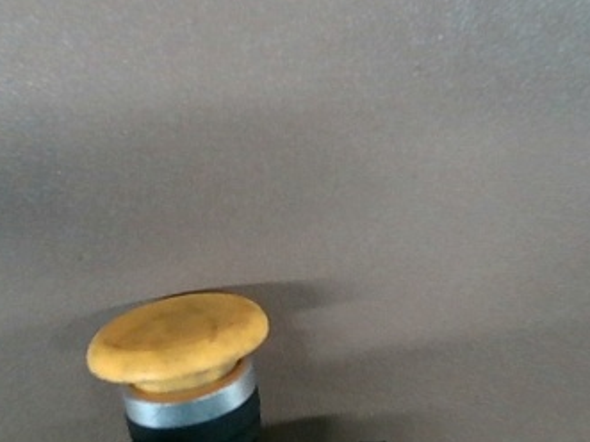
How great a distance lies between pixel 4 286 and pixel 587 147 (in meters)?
0.14

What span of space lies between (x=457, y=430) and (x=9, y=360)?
0.369 ft

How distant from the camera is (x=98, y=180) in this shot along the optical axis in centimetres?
15.9

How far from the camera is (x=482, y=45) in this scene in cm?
15.2

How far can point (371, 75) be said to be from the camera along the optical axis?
0.503 feet

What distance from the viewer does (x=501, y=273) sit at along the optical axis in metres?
0.16

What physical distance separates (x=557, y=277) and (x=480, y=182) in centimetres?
3.0

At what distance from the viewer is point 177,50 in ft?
0.50

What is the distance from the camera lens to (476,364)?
16.8 centimetres

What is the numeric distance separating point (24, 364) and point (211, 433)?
5.9 centimetres

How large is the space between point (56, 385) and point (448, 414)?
0.10 m

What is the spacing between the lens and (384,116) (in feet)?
0.51

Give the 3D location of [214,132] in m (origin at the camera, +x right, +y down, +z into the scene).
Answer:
(-0.018, -0.020, 0.157)

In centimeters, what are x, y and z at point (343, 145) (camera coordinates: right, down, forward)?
(1.1, -1.7, 15.7)

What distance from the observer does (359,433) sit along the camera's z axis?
17.3 centimetres

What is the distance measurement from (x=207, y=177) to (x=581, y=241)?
0.290 ft

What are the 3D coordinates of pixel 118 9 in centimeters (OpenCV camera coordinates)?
(-3.9, -4.6, 15.1)

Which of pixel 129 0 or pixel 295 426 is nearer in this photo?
pixel 129 0

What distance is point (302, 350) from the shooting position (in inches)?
6.60
